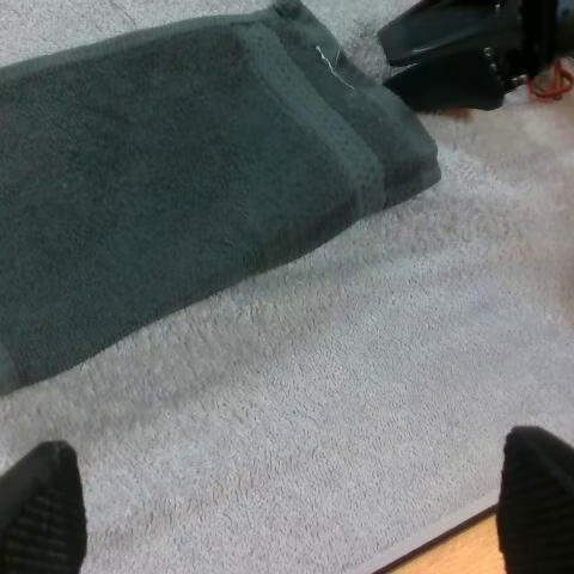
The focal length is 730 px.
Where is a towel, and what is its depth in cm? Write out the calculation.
Pixel: (140, 205)
Endpoints: (93, 44), (213, 293)
Span in the image = √((213 - 93)² + (293 - 44)²) = 276 px
Actual span ≈ 14.2 cm
Depth = focal length · actual span / span in the image = 730 · 14.2 / 276 = 37.6 cm
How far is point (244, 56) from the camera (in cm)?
41.7
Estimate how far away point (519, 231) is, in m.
0.47
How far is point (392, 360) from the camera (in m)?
0.40
